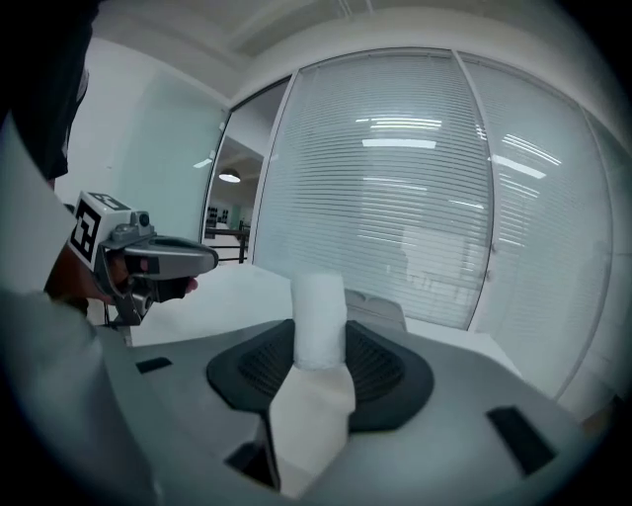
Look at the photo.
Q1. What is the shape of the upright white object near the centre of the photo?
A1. Cylindrical

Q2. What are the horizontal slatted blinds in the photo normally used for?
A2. They are normally used to control incoming light and provide privacy.

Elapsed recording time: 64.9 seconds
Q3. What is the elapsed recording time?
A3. The elapsed recording time is 64.9 seconds.

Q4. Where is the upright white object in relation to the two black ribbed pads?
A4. The upright white object is between the two black ribbed pads.

Q5. Tell me the distance between the camera and pixel (391, 304). Answer in a sentence.
A5. It's 37.0 cm away.

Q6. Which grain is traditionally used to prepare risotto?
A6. Short-grain rice, such as Arborio

